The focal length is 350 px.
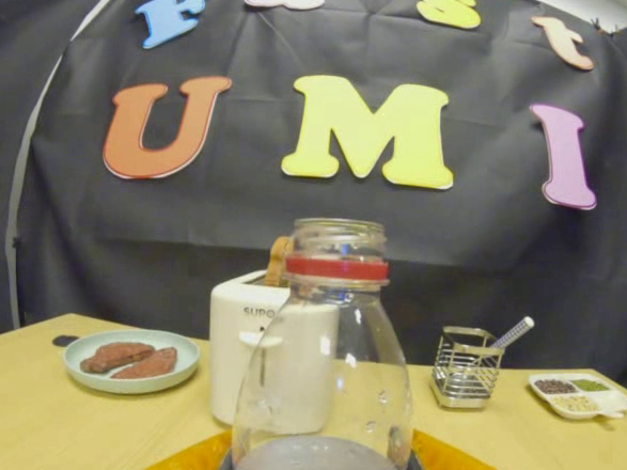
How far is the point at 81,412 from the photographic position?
267 millimetres

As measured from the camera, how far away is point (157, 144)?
74.1cm

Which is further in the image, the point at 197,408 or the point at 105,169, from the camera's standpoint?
the point at 105,169

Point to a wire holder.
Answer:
(466, 367)

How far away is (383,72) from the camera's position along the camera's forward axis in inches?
28.23

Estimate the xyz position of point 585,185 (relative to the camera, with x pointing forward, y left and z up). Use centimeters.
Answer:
(63.3, -62.6, 17.3)

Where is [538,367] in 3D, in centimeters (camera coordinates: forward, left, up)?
(59.8, -49.9, -30.7)

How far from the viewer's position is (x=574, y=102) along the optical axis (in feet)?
2.19

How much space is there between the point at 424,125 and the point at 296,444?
730 millimetres

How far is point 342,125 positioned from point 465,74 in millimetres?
353

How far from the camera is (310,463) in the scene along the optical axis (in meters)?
0.08

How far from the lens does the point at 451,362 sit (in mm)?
388

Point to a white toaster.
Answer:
(249, 340)

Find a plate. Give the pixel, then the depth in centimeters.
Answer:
(132,361), 42.3 centimeters

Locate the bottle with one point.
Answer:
(320, 414)

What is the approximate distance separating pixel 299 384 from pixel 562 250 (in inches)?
29.96

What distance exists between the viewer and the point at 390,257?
64.0cm

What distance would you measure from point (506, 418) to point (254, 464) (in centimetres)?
40.1

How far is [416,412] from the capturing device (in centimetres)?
34.9

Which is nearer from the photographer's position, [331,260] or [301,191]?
[331,260]
